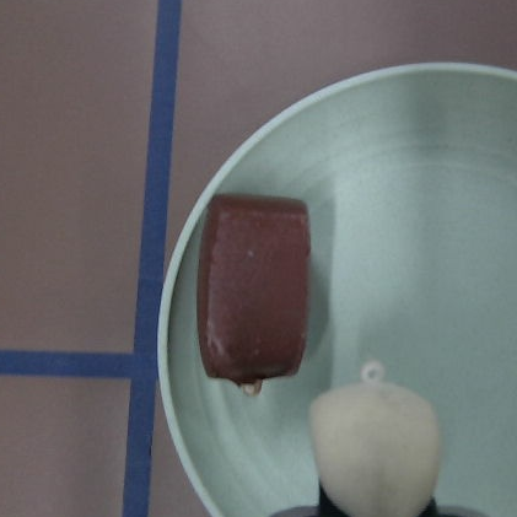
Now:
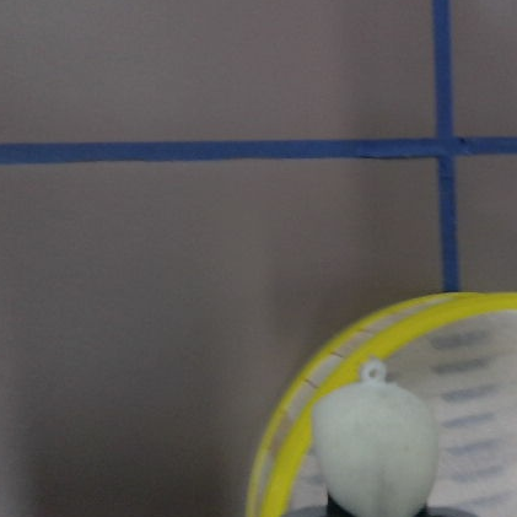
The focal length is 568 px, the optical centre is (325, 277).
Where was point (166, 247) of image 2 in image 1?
out of view
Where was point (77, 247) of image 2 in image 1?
out of view
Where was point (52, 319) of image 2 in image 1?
out of view
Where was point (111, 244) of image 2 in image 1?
out of view
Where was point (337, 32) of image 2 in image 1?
out of view
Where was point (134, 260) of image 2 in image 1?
out of view
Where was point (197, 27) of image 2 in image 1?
out of view
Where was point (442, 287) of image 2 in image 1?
out of view
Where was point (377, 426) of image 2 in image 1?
moved
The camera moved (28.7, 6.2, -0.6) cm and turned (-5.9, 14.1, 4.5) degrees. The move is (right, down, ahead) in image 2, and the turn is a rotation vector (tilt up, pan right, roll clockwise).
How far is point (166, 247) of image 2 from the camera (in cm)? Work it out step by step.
Match in image 1: out of view, so can't triangulate
Depth by eye ≈ 27.8 cm
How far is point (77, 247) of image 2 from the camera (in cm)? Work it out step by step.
Match in image 1: out of view, so can't triangulate
Depth by eye ≈ 26.9 cm
